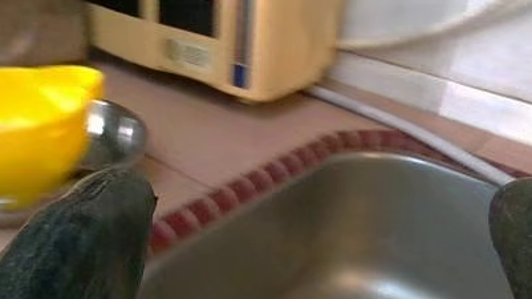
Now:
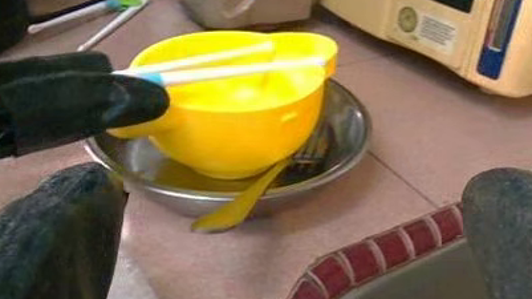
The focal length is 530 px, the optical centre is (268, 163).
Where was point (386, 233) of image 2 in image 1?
[173, 213]
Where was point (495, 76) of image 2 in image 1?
[246, 86]
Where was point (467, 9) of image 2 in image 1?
[216, 36]
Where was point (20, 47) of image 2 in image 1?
out of view
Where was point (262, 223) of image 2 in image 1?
hidden
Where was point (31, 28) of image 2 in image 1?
out of view
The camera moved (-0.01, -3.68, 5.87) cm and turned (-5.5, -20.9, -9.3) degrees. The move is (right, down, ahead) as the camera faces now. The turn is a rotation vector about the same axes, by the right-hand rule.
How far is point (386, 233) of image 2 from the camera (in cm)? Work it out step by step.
Same point in image 1: (173, 213)
Lens distortion: small
Without the rotation = (173, 213) rotated by (5.5, 20.9, 9.3) degrees = (365, 162)
Disparity in y = 162 - 233 = -71 px
Pixels from centre = 162 - 163 = -1 px
Depth = (focal length * move down - pixels from centre * move ahead) / disparity = (530 * (-3.68) - (-1) * 5.87) / (-71) = (-1950.4 - (-5.87)) / (-71) = -1944.53 / (-71) = 27.4 cm
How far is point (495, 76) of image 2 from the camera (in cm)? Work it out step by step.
Same point in image 1: (246, 86)
Lens distortion: small
Without the rotation = (246, 86) rotated by (5.5, 20.9, 9.3) degrees = (465, 41)
Disparity in y = 41 - 76 = -35 px
Pixels from centre = 41 - 163 = -122 px
Depth = (focal length * move down - pixels from centre * move ahead) / disparity = (530 * (-3.68) - (-122) * 5.87) / (-35) = (-1950.4 - (-716.14)) / (-35) = -1234.26 / (-35) = 35.3 cm
